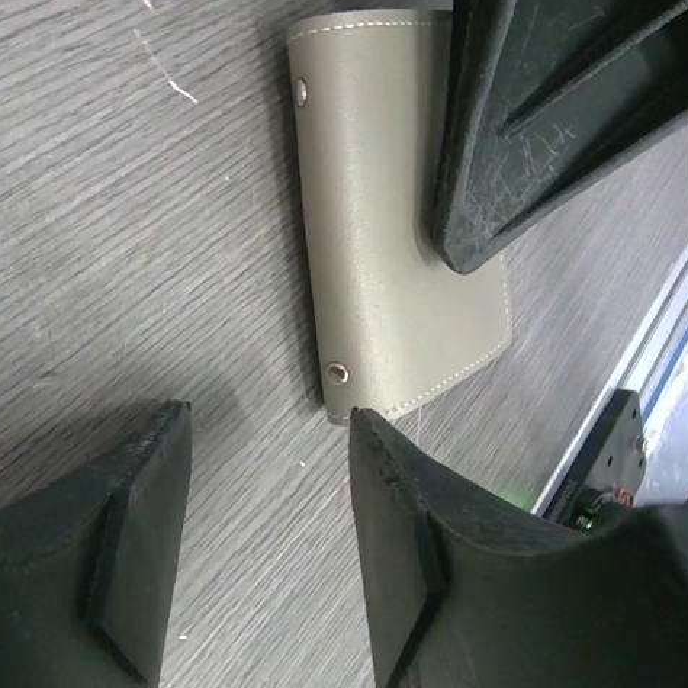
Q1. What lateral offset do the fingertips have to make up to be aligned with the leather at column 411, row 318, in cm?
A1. 4 cm to the right.

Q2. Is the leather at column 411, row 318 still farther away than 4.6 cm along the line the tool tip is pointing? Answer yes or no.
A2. No.

